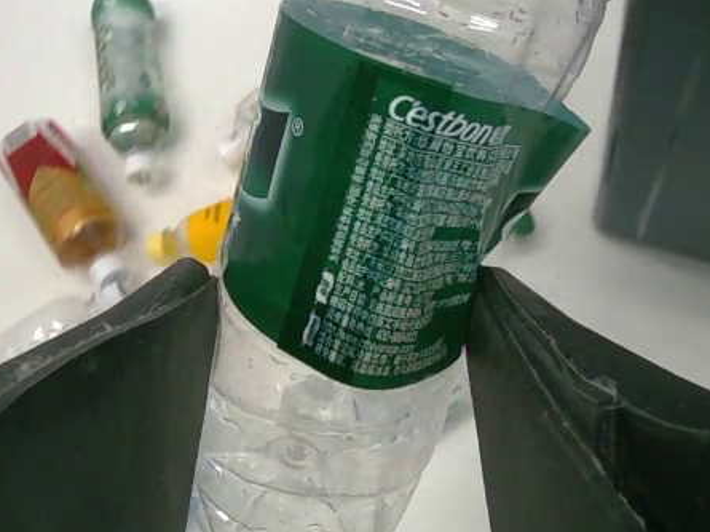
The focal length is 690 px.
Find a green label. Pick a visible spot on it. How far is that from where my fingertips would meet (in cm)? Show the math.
Where the fingertips would meet: at (339, 271), depth ≈ 14.9 cm
Green label: at (399, 158), depth ≈ 11.0 cm
Ahead = object depth - fingertip depth = 11.0 - 14.9 = -3.9 cm
Right of the fingertips ≈ 1.0 cm
Down from the fingertips ≈ -2.3 cm
Distance = √(ahead² + right² + down²) = √((-3.9)² + 1.0² + (-2.3)²) = 4.6 cm
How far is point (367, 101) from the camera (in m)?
0.108
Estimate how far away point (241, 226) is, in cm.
13.0
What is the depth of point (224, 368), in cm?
13.5
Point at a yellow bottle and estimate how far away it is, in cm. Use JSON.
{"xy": [193, 238], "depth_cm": 58.5}
